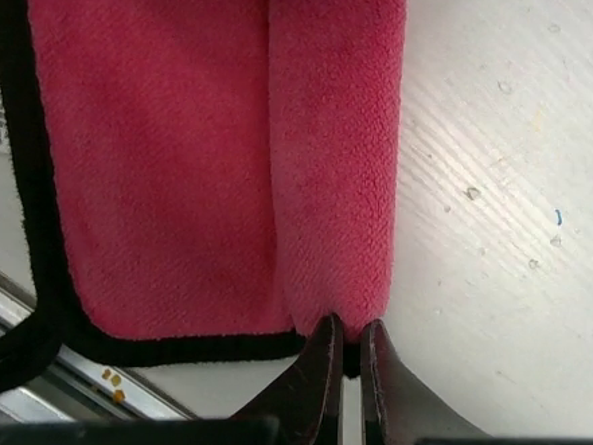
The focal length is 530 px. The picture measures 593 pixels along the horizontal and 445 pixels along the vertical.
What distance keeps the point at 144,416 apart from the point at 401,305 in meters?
0.094

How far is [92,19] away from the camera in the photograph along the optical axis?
154 mm

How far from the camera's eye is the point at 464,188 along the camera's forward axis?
0.561ft

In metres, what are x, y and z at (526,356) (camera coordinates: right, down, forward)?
(0.079, 0.046, 0.171)

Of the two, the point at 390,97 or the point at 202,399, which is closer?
the point at 390,97

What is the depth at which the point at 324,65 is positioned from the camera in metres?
0.142

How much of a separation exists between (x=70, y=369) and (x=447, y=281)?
5.04 inches

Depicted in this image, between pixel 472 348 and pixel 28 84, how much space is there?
0.157 metres

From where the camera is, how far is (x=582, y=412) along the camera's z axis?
17.0 cm

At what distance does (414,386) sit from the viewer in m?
0.093

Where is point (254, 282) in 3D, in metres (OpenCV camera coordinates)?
(-0.012, 0.018, 0.159)

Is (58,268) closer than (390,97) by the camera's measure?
No

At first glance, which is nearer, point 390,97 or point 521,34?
point 390,97

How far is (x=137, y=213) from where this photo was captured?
6.24 inches

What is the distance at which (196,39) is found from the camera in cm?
15.6

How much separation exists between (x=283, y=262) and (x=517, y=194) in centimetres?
8.3

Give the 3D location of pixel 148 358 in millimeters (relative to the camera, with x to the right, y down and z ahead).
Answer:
(-45, 42, 166)

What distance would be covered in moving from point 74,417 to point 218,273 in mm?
71

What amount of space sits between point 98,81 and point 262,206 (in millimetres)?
56

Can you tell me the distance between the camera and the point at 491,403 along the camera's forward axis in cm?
17.2

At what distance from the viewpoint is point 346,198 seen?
0.138 m
